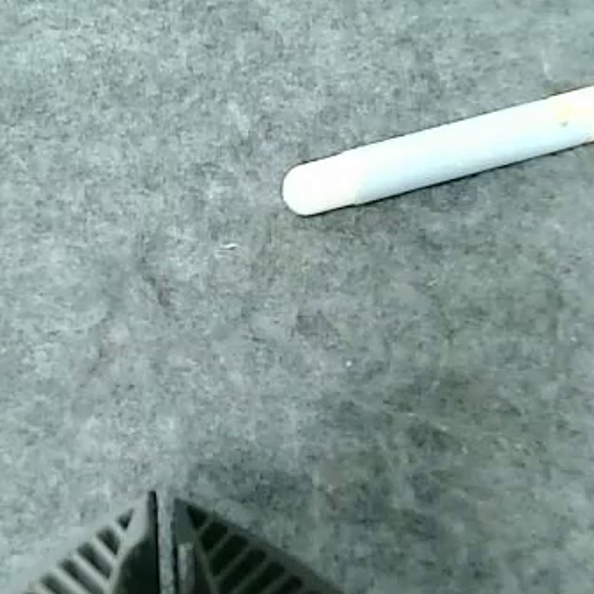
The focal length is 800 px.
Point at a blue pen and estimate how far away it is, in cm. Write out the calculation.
Location: (545, 125)
Edge pixels: (534, 102), (547, 153)
Apparent size = √((547 − 534)² + (153 − 102)²) = 53 px
Physical size ≈ 1.2 cm
Depth = focal length × physical size ÷ apparent size = 800 × 1.2 ÷ 53 = 18.1 cm
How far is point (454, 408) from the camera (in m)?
0.168
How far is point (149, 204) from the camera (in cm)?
18.4
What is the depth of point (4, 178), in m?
0.186
